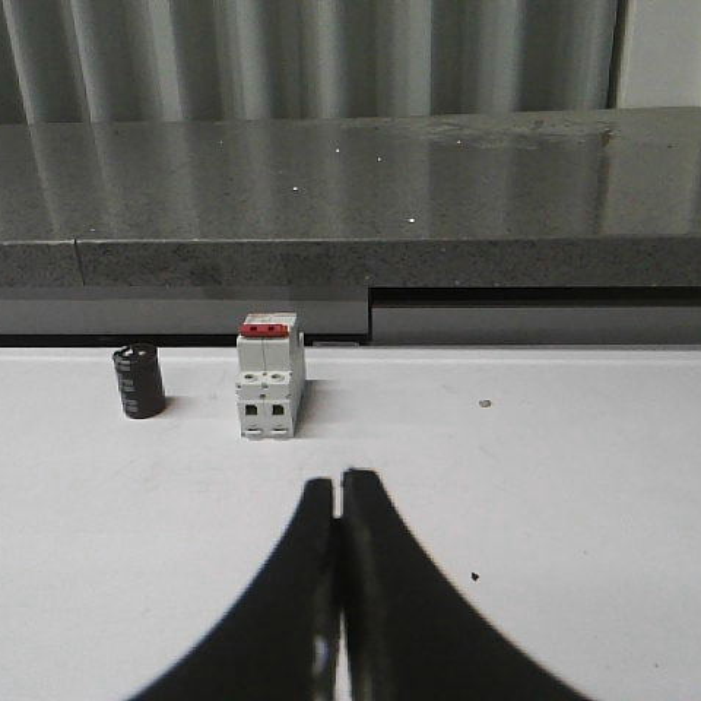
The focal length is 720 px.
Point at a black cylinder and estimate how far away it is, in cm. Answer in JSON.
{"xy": [140, 380], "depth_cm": 49.8}
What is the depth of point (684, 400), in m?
0.505
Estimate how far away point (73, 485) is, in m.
0.443
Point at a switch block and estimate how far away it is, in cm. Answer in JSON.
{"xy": [270, 377], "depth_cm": 46.9}
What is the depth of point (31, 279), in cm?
58.1
